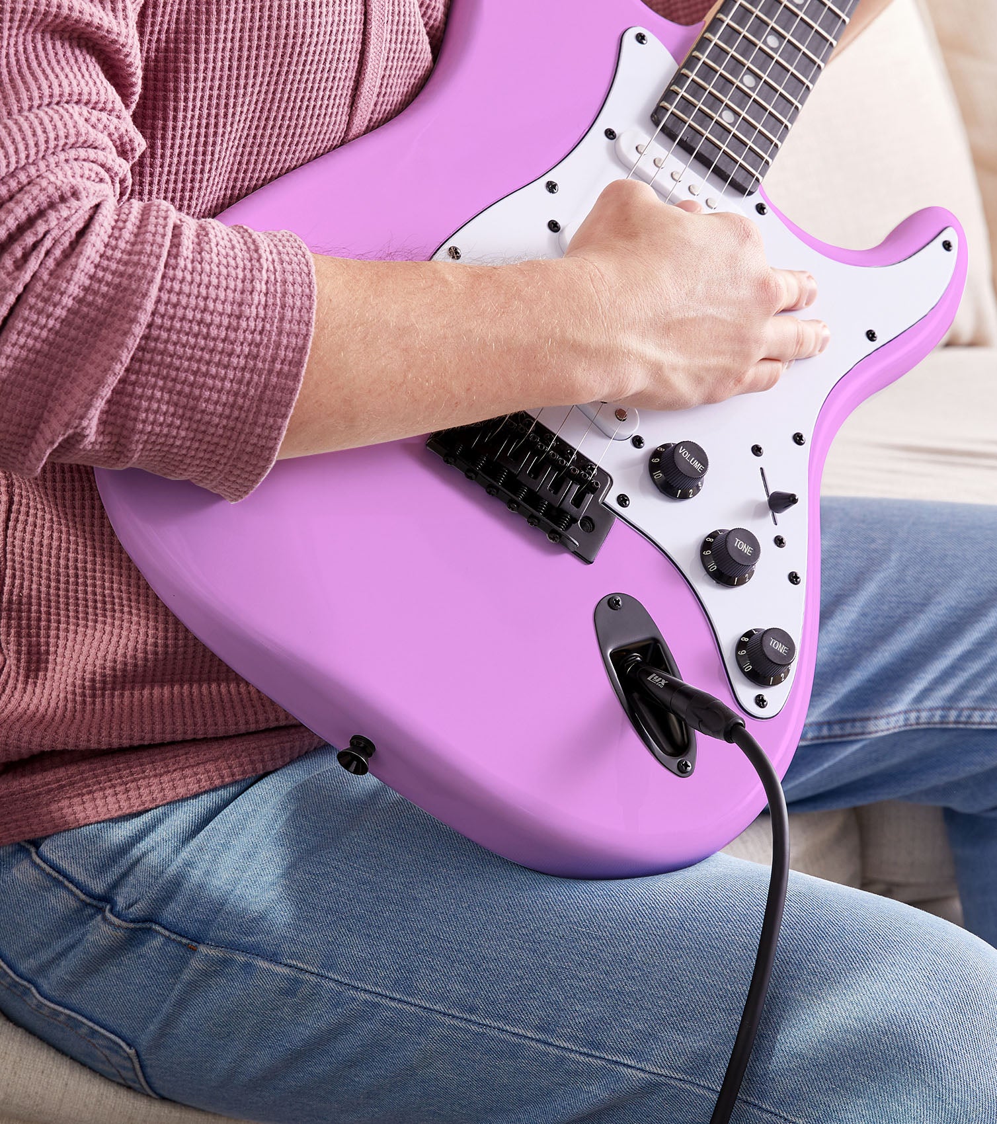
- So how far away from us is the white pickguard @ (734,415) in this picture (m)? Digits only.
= 0.659
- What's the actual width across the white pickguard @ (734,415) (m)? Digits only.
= 0.186
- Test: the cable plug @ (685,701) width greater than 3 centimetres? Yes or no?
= No
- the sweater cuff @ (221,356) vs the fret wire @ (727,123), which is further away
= fret wire
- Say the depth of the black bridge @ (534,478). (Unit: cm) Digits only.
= 60.3
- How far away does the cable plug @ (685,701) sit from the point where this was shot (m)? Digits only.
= 0.571
